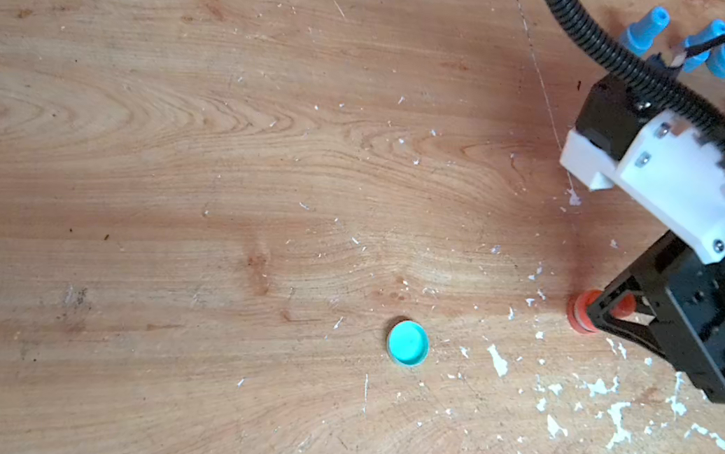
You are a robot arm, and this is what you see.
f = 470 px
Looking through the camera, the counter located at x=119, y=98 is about 12.1 in away.
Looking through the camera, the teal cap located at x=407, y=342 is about 11.4 in away.
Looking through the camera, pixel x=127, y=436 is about 9.5 in away.
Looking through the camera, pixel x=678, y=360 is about 8.7 in away.
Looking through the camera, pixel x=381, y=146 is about 13.5 in away.
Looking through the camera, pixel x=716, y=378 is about 8.1 in away.
